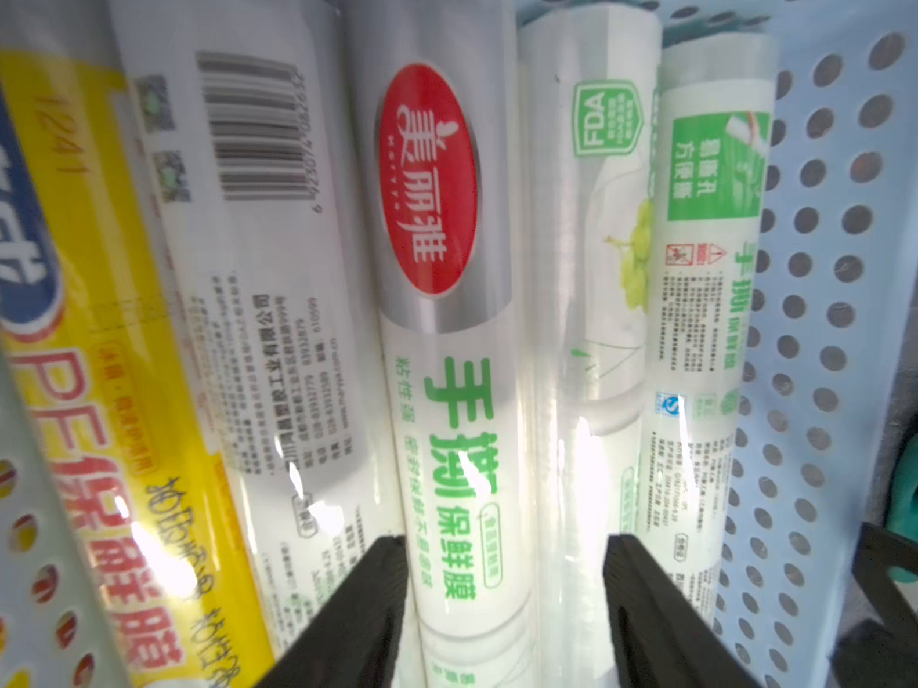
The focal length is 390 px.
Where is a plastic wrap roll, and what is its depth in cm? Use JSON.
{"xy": [589, 48], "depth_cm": 10.7}
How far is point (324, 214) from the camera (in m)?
0.097
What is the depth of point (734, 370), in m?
0.148
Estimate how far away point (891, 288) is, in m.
0.119
